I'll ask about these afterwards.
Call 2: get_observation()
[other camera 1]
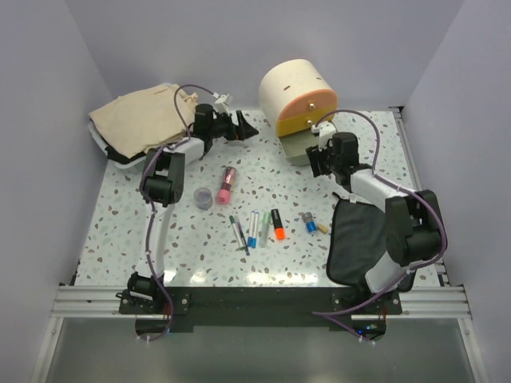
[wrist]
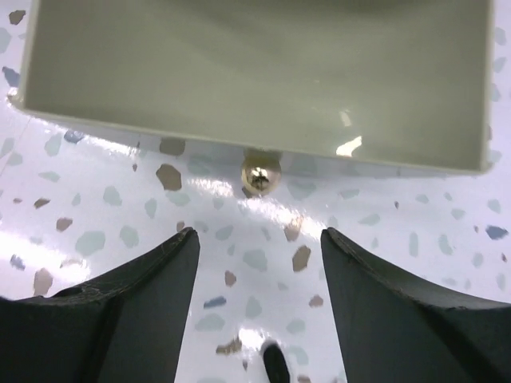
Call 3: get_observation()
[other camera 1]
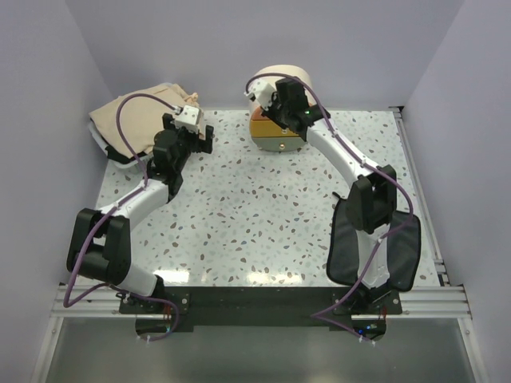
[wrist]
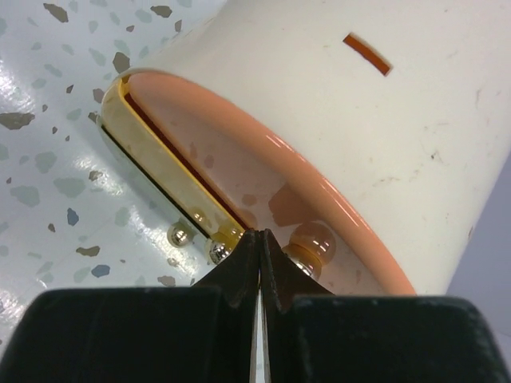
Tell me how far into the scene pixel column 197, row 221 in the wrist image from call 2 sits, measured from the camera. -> Pixel column 197, row 221 in the wrist image from call 2 sits 22.6 centimeters from the camera.
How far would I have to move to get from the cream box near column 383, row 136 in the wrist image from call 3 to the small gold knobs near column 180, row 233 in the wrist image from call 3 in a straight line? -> The direct distance between the cream box near column 383, row 136 in the wrist image from call 3 and the small gold knobs near column 180, row 233 in the wrist image from call 3 works out to 19.8 centimeters.
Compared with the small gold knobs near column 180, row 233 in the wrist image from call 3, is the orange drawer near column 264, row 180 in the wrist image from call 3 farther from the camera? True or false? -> false
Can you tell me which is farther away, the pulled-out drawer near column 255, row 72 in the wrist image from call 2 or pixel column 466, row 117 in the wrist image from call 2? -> For the pulled-out drawer near column 255, row 72 in the wrist image from call 2 versus pixel column 466, row 117 in the wrist image from call 2, the deeper object is the pulled-out drawer near column 255, row 72 in the wrist image from call 2.
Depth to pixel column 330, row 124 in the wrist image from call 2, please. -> Pixel column 330, row 124 in the wrist image from call 2 is at a depth of 23.8 centimeters.
